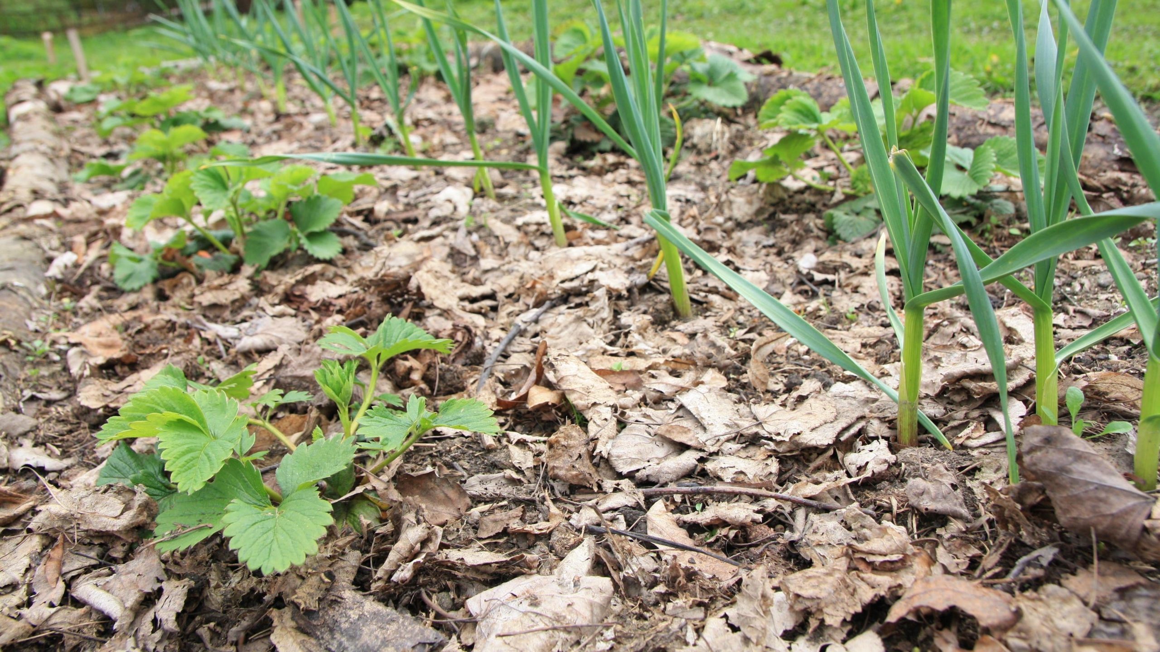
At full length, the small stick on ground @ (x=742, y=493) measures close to 95 mm.
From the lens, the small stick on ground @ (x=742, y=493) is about 372 mm away.
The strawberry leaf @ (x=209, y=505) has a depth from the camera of 344 mm.
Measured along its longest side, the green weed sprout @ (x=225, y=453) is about 174 mm.
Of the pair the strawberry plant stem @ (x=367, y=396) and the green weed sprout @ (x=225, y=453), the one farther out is the strawberry plant stem.
